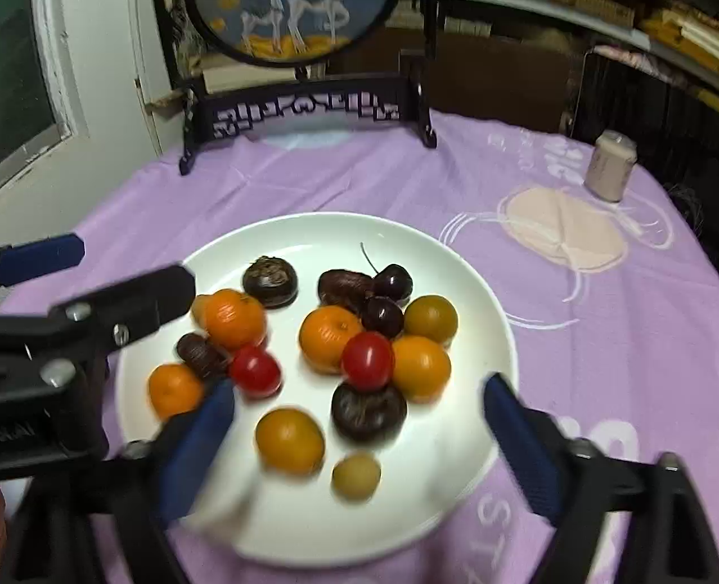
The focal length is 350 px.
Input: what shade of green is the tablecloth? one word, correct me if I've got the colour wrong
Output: Purple
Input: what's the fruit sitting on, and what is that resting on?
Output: The fruit is on a round plate, which rests on a cloth-covered table.
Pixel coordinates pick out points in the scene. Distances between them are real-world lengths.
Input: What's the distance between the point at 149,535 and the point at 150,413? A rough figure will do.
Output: Approximately 6 inches
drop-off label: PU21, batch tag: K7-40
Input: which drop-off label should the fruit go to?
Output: The fruit should go to drop-off label PU21.
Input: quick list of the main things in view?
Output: plate of mixed fruit, tablecloth, small can, decorative stand, gripper
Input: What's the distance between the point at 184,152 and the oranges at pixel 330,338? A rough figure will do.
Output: Approximately 17 inches
